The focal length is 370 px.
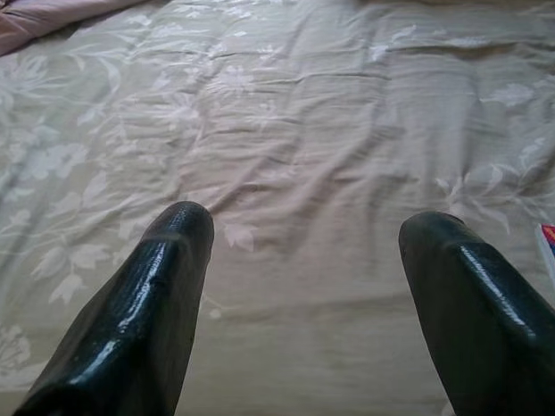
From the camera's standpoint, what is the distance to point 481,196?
0.40 meters

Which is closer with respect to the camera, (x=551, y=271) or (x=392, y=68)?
(x=551, y=271)

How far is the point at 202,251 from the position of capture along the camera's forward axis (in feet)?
0.31

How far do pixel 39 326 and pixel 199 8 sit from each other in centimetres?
67.5

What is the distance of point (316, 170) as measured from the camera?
1.420 feet

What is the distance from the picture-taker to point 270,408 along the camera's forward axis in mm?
276

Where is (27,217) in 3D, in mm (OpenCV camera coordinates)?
(-277, 10, 397)

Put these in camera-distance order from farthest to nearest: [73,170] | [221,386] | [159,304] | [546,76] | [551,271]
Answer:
1. [546,76]
2. [73,170]
3. [551,271]
4. [221,386]
5. [159,304]

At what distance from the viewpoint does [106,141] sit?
18.85 inches

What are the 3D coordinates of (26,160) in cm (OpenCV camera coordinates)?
(-31.9, -6.1, 45.5)

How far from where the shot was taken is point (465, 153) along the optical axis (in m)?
0.44

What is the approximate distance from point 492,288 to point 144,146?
1.540 feet

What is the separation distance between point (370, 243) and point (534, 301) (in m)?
0.31

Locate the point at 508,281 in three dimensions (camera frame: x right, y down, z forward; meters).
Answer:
(0.041, 0.013, 0.063)

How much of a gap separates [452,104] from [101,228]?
19.40 inches

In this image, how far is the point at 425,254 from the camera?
0.285ft

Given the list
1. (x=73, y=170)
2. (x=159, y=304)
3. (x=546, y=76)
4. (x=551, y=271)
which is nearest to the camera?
(x=159, y=304)

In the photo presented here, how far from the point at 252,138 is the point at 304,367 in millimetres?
293

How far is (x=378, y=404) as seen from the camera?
10.78 inches

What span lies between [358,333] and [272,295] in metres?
0.08

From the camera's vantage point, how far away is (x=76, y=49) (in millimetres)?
640

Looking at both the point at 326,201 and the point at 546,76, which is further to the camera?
the point at 546,76

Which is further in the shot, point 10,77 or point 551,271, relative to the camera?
point 10,77
